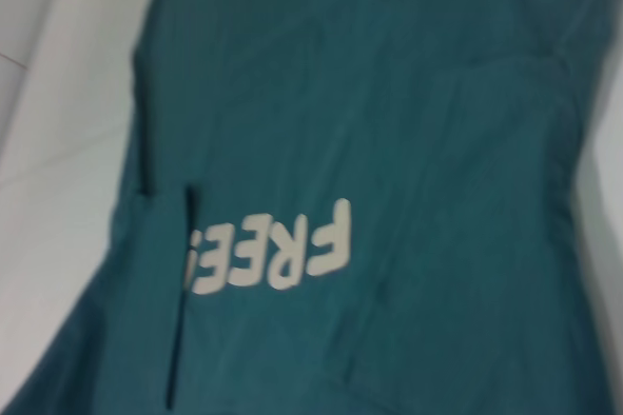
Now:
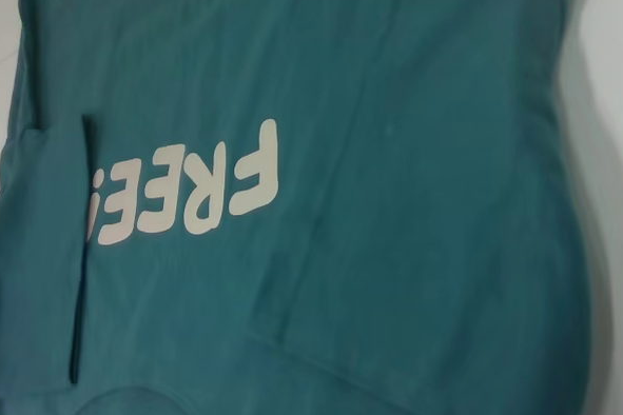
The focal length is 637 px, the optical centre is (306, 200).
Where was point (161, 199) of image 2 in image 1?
[249, 259]
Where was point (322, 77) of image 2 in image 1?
[387, 168]
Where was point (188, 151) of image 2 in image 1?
[273, 220]
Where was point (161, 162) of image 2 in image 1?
[250, 228]
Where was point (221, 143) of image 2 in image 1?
[302, 216]
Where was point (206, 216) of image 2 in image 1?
[287, 275]
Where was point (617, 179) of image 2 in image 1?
[616, 267]
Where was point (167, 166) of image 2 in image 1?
[254, 232]
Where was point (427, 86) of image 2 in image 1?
[472, 183]
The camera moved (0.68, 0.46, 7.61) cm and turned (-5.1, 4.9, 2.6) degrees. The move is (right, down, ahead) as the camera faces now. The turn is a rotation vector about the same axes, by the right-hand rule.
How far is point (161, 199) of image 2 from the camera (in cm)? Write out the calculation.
Same point in image 1: (249, 259)
Lens distortion: small
Without the rotation = (249, 259) rotated by (5.1, -4.9, -2.6) degrees = (195, 206)
Disparity in x = 195 − 161 = 34 px
Pixels from centre = 195 − 306 = -111 px
Depth = (focal length × move right − pixels from centre × move ahead) / disparity = (637 × 0.68 − (-111) × 7.61) / 34 = (433.16 − (-844.71)) / 34 = 1277.87 / 34 = 37.6 cm
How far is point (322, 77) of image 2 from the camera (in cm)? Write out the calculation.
Same point in image 1: (387, 168)
Lens distortion: small
Without the rotation = (387, 168) rotated by (5.1, -4.9, -2.6) degrees = (330, 109)
Disparity in y = 109 − 77 = 32 px
Pixels from centre = 109 − 200 = -91 px
Depth = (focal length × move down − pixels from centre × move ahead) / disparity = (637 × 0.46 − (-91) × 7.61) / 32 = (293.02 − (-692.51)) / 32 = 985.53 / 32 = 30.8 cm
